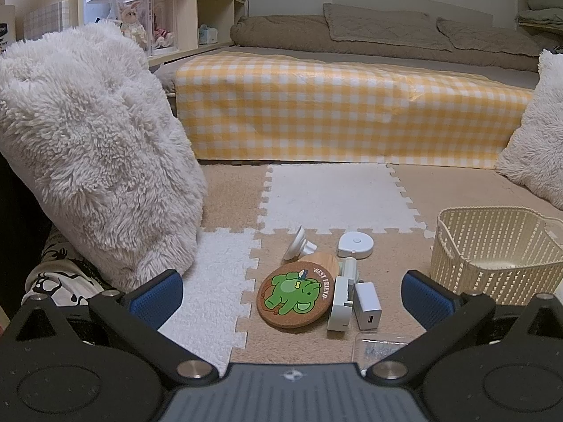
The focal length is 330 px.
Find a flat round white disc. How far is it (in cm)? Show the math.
Location: (355, 243)
Edges: (338, 243), (373, 246)
Size in pixels = √((373 − 338)² + (246 − 243)²) = 35 px
Actual size ≈ 5.5 cm
Depth = focal length × actual size / size in pixels = 330 × 5.5 / 35 = 51.9 cm
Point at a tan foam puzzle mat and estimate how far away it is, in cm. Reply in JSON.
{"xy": [315, 342], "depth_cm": 35.3}
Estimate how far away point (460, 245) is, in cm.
44.6
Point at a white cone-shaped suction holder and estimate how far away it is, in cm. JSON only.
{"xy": [300, 245], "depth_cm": 46.7}
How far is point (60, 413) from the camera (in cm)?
3.8
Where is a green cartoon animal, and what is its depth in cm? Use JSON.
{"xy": [297, 293], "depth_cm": 39.5}
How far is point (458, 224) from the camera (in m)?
0.432
